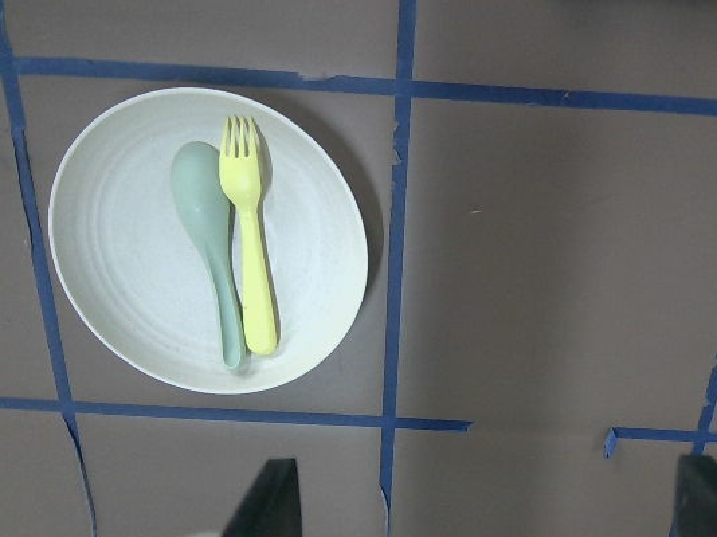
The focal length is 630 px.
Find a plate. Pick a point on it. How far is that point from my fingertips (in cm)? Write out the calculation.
Where the fingertips would meet: at (485, 471), depth ≈ 15.9 cm
Plate: at (132, 273), depth ≈ 42.0 cm
Ahead = object depth - fingertip depth = 42.0 - 15.9 = 26.1 cm
Right of the fingertips ≈ -21.8 cm
Down from the fingertips ≈ -6.9 cm
Total distance = √(ahead² + right² + down²) = √(26.1² + (-21.8)² + (-6.9)²) = 34.7 cm
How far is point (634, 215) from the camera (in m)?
0.42
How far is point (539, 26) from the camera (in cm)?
37.2
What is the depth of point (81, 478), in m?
0.49
